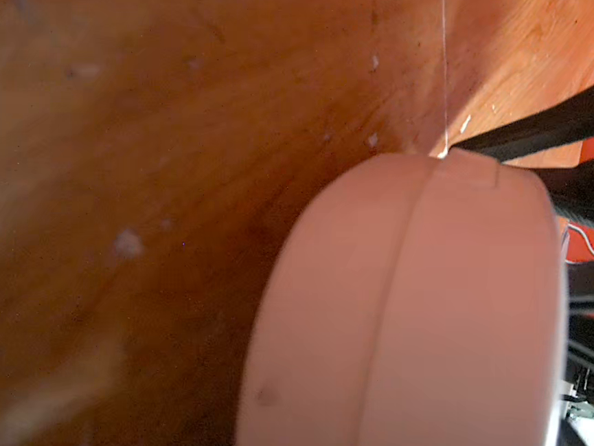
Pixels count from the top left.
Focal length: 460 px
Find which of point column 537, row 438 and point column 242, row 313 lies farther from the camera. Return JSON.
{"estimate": "point column 242, row 313"}
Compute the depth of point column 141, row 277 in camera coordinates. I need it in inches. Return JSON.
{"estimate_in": 2.9}
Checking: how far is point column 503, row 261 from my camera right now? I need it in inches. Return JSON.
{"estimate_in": 2.6}
